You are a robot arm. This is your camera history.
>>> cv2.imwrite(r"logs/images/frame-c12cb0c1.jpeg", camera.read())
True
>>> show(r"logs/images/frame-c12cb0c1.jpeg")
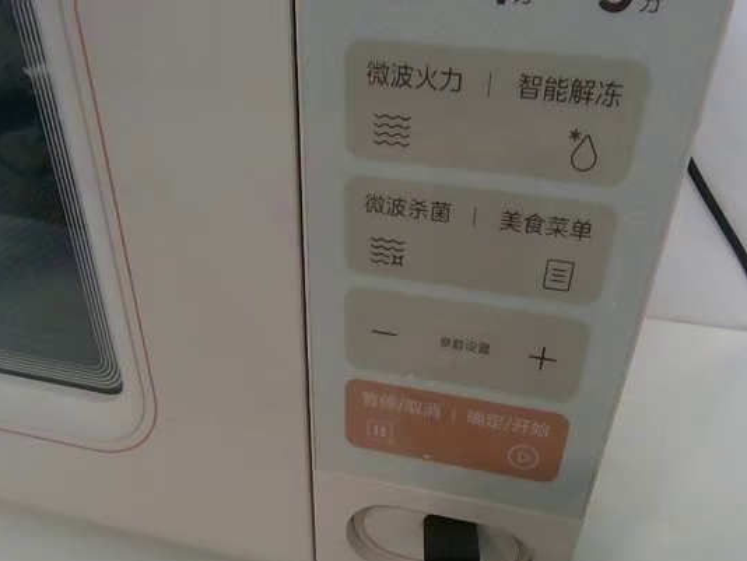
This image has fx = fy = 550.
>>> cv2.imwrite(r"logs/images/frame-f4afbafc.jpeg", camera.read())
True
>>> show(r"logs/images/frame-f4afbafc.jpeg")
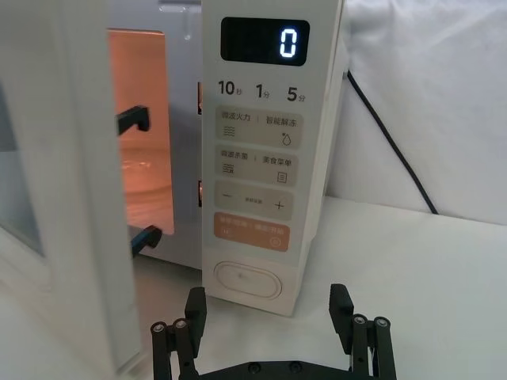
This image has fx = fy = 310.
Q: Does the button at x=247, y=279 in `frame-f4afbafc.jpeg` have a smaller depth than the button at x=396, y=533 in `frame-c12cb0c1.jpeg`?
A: No.
